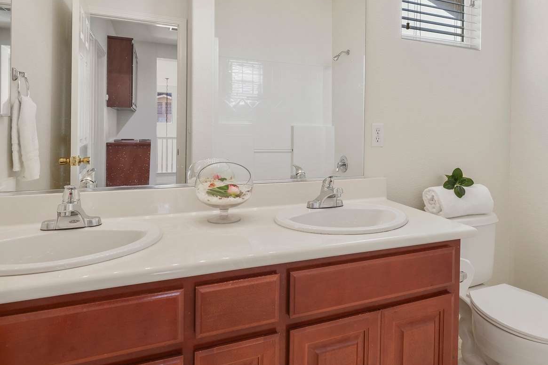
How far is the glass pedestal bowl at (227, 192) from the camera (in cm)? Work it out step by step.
Edge pixels: (222, 160), (222, 223)
True size ≈ 22.8 cm
Size in the image = 223 - 160 = 63 px
Focal length ≈ 380 px
Depth = focal length · true size / size in the image = 380 · 22.8 / 63 = 137.5 cm
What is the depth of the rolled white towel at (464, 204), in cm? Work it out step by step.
Edge pixels: (423, 204), (492, 199)
True size ≈ 34.2 cm
Size in the image = √((492 - 423)² + (204 - 199)²) = 69 px
Depth = focal length · true size / size in the image = 380 · 34.2 / 69 = 188.3 cm
